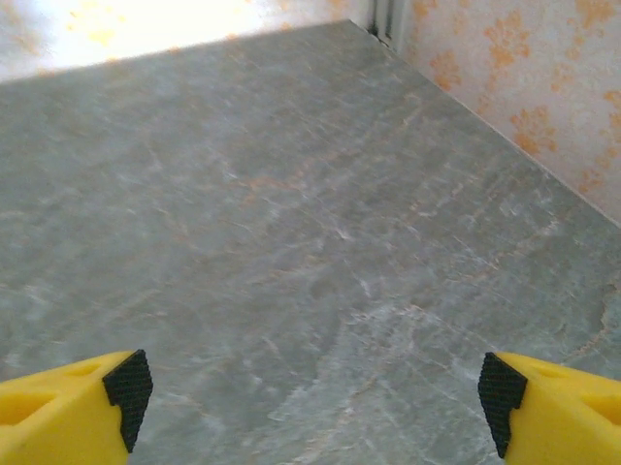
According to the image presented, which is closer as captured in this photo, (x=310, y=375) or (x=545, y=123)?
(x=310, y=375)

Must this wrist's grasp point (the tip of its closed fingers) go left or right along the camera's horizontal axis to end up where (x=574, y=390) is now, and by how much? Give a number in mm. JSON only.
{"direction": "right", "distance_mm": 49}

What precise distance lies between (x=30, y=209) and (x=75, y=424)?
26.2cm

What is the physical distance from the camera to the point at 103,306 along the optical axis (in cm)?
21.6

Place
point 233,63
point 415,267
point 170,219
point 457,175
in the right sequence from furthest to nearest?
point 233,63, point 457,175, point 170,219, point 415,267

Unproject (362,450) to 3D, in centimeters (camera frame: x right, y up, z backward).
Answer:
(2.1, -9.8, -16.6)

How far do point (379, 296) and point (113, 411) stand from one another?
16.0cm

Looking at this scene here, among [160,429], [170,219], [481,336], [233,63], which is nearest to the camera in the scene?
[160,429]

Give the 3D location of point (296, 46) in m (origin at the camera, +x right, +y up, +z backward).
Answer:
(-0.021, 0.217, -0.446)

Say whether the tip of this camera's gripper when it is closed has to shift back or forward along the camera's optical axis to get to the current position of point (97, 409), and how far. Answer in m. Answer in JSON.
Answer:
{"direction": "back", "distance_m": 0.019}

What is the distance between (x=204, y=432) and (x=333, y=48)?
1.352 feet

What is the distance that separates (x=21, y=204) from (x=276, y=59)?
0.934 feet

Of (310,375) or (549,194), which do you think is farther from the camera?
(549,194)

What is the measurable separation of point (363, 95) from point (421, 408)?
0.29m

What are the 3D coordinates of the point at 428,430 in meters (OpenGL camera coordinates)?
(0.052, -0.091, -0.171)

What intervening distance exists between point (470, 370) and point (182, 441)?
14.1cm

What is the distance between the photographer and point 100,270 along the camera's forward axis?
0.763 ft

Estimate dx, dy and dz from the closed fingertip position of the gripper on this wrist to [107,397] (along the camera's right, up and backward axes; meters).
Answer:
(-0.043, 0.000, 0.015)

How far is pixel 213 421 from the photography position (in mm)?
174

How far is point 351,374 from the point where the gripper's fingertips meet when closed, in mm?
104

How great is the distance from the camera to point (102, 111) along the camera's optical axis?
0.35 meters

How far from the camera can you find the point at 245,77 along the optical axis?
1.298 feet

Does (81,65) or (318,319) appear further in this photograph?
(81,65)

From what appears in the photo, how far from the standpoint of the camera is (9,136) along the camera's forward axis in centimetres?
33.1

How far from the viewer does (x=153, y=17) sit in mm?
424

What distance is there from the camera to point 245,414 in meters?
0.18

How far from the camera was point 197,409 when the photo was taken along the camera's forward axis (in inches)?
7.01
